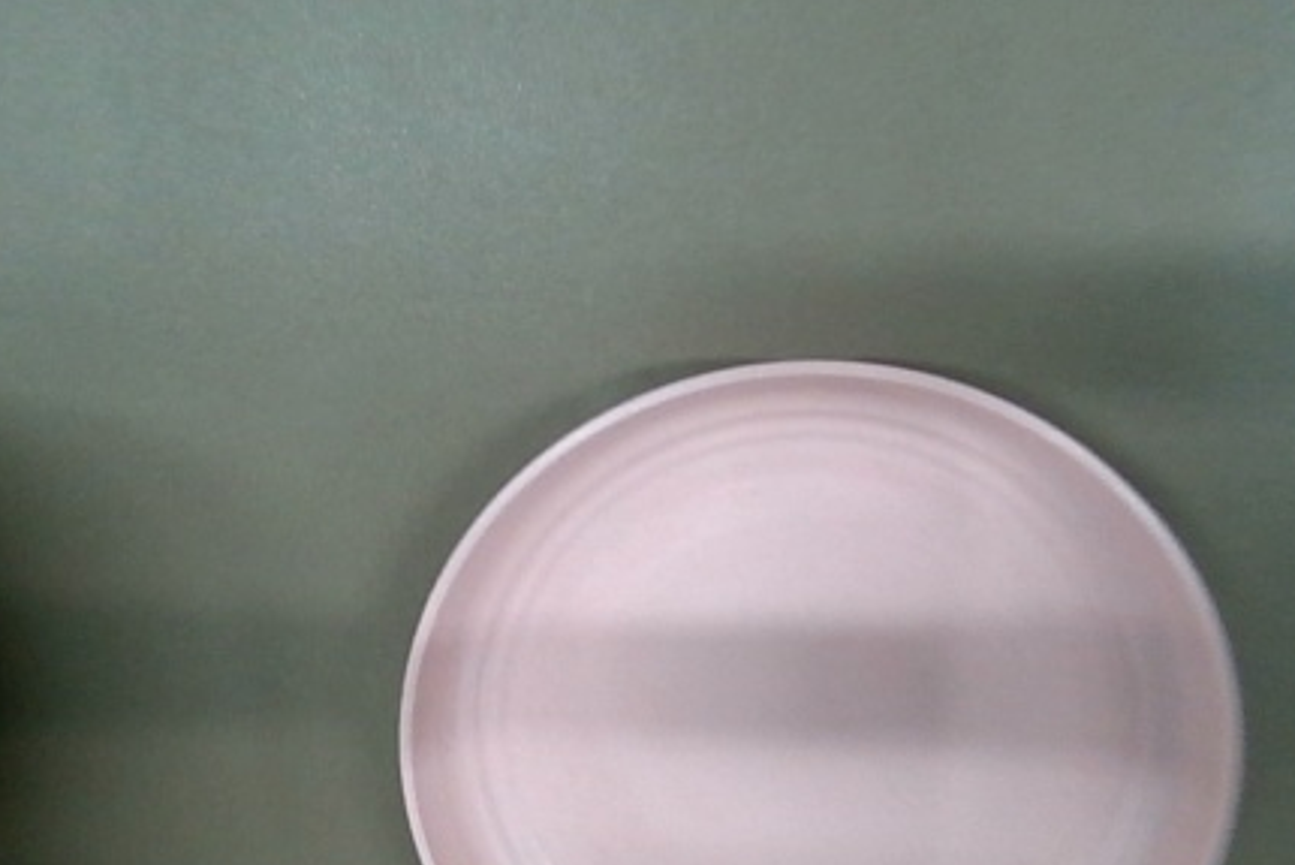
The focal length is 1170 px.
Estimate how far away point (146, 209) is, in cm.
27.7
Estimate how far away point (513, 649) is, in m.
0.295
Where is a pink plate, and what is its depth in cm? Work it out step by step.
Pixel: (823, 733)
Opposite edges: (402, 744), (1242, 744)
Size in the image = 1242 - 402 = 840 px
Real size ≈ 20.5 cm
Distance from the camera = focal length · real size / size in the image = 1170 · 20.5 / 840 = 28.6 cm
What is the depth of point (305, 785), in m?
0.315
